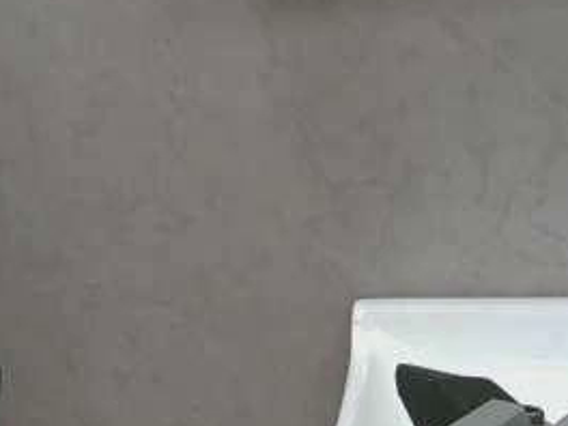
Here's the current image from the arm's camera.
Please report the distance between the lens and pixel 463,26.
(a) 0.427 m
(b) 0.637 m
b
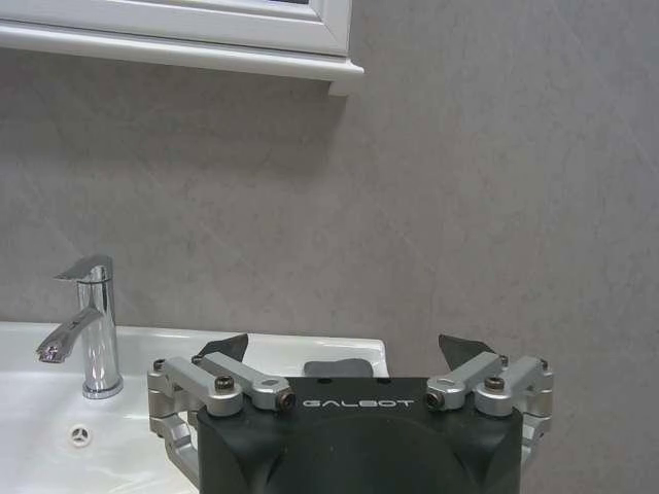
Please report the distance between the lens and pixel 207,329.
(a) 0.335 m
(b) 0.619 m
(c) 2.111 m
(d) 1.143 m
b
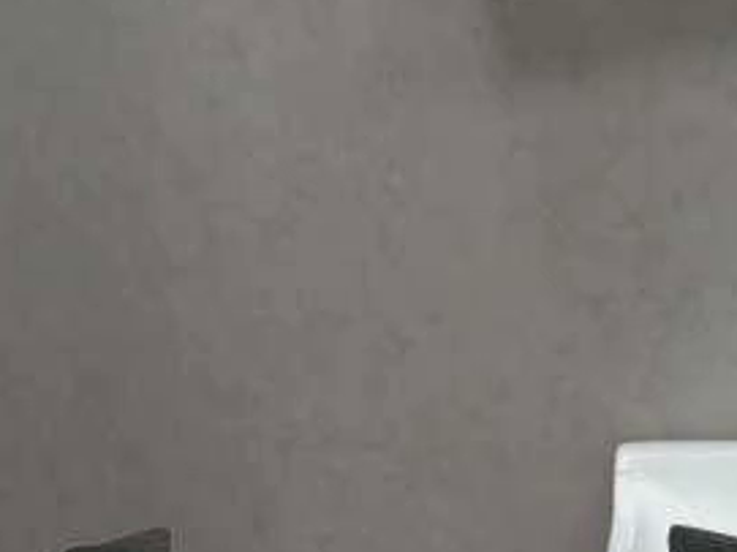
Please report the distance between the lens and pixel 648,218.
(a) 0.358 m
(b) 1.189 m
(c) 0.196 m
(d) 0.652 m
d
